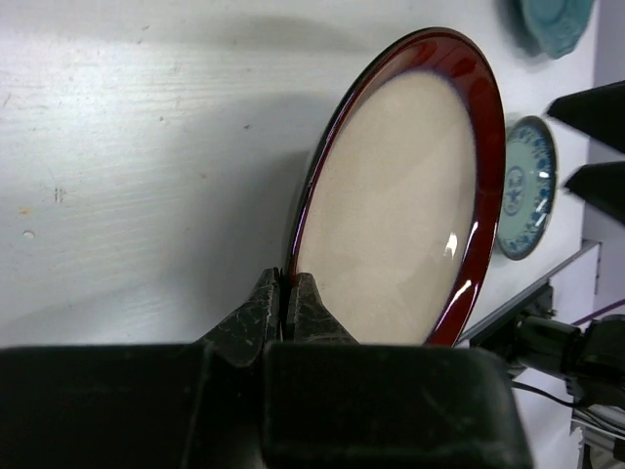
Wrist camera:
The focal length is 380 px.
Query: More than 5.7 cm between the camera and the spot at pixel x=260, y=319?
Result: yes
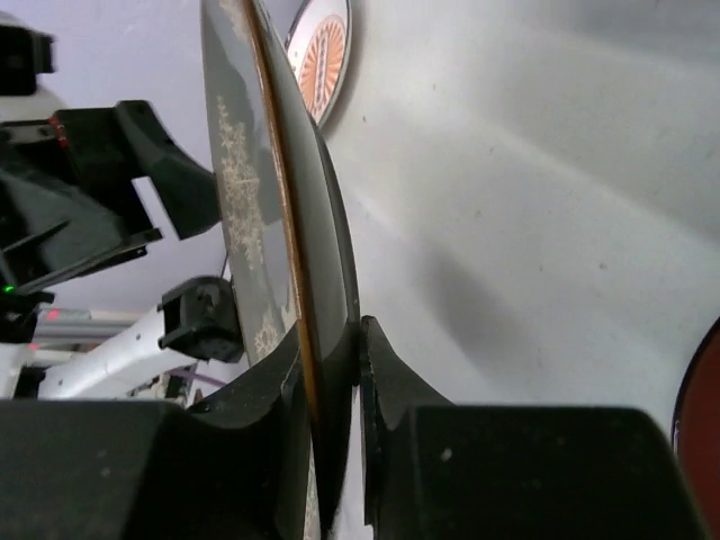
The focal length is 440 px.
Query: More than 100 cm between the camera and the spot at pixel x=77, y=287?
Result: no
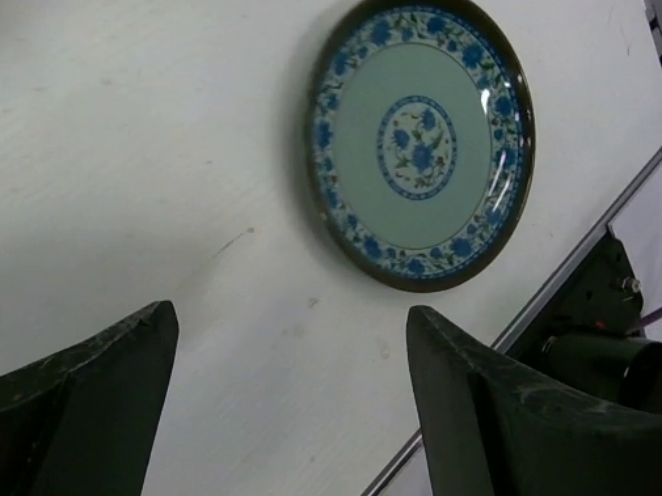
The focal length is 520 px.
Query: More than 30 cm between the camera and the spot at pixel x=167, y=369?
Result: no
